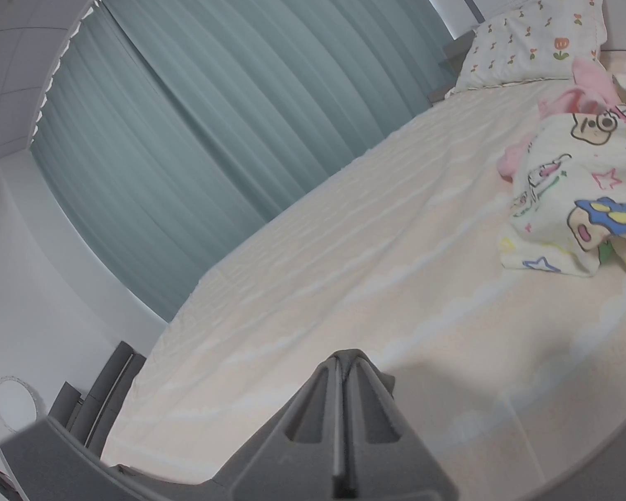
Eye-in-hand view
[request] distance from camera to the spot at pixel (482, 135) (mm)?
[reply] 291 mm.
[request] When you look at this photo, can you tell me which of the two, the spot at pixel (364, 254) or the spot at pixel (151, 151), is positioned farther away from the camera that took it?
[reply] The spot at pixel (151, 151).
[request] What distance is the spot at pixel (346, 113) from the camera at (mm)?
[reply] 1077 mm.
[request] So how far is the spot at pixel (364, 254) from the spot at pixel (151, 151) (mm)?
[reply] 1667 mm.
